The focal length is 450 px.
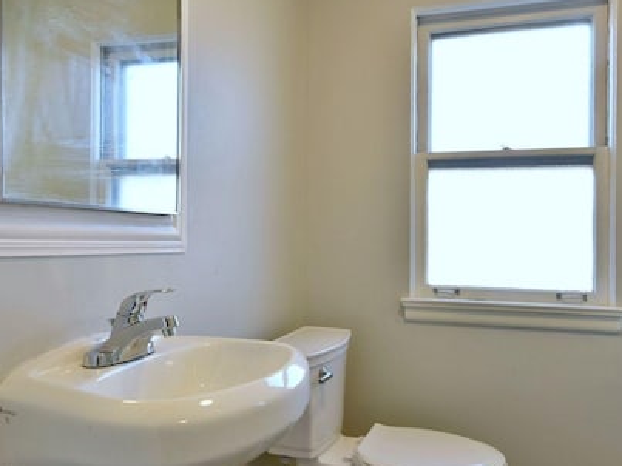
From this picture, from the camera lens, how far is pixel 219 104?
137cm

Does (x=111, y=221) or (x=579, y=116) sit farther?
(x=579, y=116)

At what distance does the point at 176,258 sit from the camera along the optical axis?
1165mm

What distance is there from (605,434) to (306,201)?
1.42 metres

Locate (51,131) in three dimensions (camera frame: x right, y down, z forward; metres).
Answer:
(-0.46, -0.18, 0.85)

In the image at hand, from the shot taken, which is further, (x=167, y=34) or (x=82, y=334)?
(x=167, y=34)

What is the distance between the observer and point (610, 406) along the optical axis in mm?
1502

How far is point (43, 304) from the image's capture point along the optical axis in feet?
2.73

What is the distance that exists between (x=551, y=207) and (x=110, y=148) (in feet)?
4.89

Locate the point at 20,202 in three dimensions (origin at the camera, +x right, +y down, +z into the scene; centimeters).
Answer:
(-47, -5, 78)

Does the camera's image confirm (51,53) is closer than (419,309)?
Yes

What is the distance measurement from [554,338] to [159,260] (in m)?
1.37

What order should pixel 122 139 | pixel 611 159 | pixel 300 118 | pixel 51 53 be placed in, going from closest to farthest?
pixel 51 53, pixel 122 139, pixel 611 159, pixel 300 118

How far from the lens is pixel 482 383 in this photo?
1.66 meters

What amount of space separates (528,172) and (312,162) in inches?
34.2

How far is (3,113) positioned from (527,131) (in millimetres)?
1608

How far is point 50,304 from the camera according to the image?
0.84m

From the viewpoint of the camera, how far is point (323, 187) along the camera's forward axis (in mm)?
1904

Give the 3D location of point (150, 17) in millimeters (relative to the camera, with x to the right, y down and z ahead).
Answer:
(-365, -496, 1074)

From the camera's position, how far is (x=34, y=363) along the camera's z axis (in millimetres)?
789

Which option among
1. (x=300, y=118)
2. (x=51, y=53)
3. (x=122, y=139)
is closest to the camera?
(x=51, y=53)

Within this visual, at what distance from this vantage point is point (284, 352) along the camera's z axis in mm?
945

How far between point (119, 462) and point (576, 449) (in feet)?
5.20
